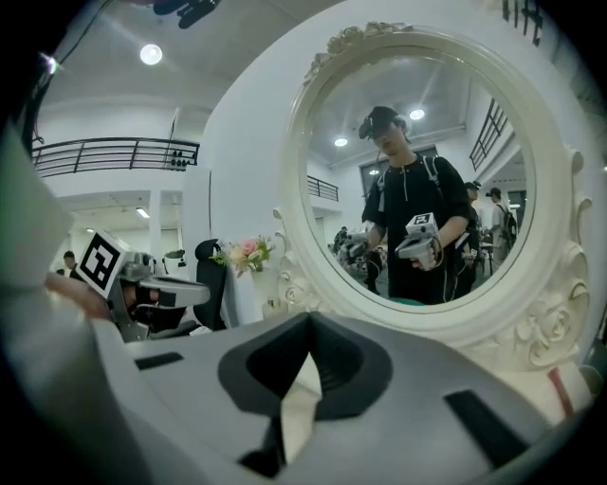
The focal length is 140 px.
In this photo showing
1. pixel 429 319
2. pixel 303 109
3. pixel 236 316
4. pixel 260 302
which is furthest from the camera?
pixel 236 316

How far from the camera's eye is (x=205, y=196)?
1.236 meters

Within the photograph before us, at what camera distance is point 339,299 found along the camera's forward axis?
0.257m

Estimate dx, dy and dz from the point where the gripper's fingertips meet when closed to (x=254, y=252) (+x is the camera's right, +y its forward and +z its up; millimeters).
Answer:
(-131, 255, 23)

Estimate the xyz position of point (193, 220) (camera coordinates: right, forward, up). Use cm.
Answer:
(-110.0, 115.7, 20.1)

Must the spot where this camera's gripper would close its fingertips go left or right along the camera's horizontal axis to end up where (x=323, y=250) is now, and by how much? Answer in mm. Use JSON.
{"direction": "right", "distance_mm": 44}

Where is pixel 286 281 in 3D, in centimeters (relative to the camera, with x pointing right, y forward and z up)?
(-5.6, 38.2, -11.2)

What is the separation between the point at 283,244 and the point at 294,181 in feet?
0.553

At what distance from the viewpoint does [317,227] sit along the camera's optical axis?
1.105ft

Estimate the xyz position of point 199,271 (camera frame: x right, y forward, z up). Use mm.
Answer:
(-863, 977, -243)

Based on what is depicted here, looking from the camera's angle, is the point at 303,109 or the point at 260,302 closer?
the point at 303,109

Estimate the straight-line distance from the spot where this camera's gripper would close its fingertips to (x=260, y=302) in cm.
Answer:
40.3

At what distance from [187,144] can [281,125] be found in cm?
447.3

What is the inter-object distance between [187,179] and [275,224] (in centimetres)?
142.0

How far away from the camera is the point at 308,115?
0.311 metres

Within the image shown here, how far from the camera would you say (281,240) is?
1.239ft

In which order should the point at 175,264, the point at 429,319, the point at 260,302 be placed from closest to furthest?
the point at 429,319
the point at 260,302
the point at 175,264

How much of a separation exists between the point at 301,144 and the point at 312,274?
333 millimetres

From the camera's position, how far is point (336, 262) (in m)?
0.302

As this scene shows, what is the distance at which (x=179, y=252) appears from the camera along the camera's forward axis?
2023 mm

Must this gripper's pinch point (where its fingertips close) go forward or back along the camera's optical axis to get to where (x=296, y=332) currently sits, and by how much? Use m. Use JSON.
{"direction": "back", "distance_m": 0.023}

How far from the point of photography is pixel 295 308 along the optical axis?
0.336m

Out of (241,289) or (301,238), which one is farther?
(241,289)

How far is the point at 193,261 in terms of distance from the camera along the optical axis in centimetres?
113.2

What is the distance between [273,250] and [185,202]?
1340 millimetres

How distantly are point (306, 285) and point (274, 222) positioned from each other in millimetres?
208
